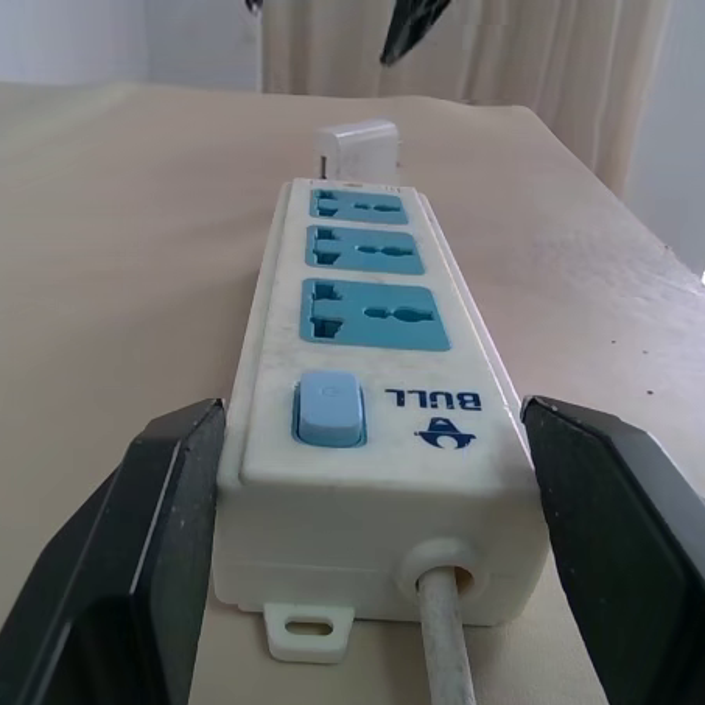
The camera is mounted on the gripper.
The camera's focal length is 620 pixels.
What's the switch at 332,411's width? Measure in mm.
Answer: 11 millimetres.
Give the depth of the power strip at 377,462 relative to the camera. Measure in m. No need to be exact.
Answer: 0.10 metres.
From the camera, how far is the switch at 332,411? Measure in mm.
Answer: 105 millimetres.
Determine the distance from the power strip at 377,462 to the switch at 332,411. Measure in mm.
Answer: 12 millimetres.
